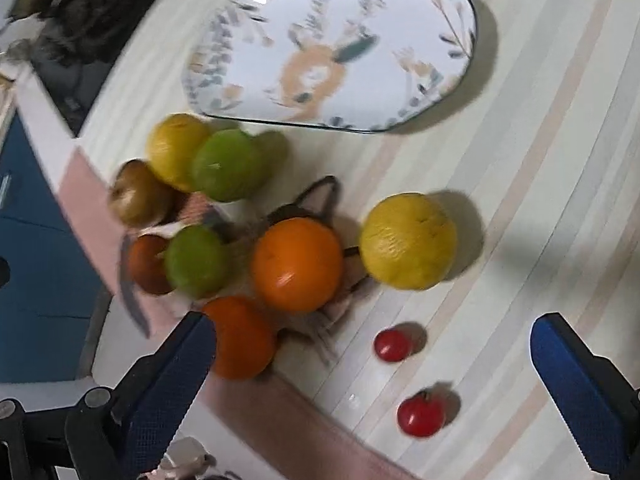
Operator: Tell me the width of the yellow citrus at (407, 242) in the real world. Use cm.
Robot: Something like 6 cm.
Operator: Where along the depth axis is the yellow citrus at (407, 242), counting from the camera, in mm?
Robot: About 212 mm.
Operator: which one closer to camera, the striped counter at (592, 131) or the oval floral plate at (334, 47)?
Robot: It looks like the striped counter is nearer.
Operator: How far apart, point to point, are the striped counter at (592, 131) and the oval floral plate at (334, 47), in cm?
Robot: Approximately 21 cm.
